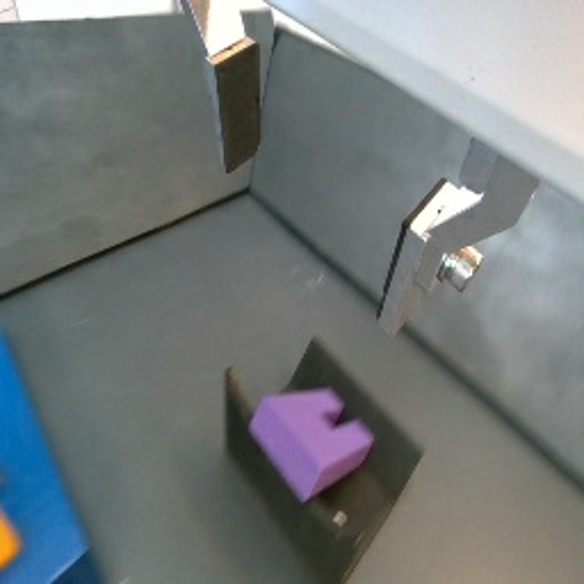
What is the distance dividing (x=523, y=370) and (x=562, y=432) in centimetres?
5.0

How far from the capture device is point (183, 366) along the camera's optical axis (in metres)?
0.347

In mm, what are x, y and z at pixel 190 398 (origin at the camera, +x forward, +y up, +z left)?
(327, -71, 87)

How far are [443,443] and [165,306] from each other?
0.301 m

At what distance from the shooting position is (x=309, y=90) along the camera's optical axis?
0.535 metres

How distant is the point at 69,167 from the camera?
40.9cm

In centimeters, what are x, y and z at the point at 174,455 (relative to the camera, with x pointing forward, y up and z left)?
(29.3, -9.9, 9.1)

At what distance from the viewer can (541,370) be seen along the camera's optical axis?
0.342 meters

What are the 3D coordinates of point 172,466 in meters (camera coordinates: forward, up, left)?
(0.288, -0.104, 0.091)

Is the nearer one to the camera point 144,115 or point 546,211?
point 546,211

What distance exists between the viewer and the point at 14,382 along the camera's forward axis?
259 millimetres

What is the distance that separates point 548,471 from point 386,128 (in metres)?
0.335

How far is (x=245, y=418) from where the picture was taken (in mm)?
253

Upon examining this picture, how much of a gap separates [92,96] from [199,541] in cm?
39.5

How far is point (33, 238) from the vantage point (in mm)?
385

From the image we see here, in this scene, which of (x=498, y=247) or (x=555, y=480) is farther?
(x=498, y=247)

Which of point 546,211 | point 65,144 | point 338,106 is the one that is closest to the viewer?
point 546,211

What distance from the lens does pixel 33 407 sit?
304 millimetres

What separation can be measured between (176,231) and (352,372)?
0.891 ft

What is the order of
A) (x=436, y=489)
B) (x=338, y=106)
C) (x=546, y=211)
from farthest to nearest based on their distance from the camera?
(x=338, y=106) → (x=546, y=211) → (x=436, y=489)

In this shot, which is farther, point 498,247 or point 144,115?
point 144,115

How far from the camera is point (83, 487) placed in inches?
10.62

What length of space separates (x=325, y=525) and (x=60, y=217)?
1.235ft
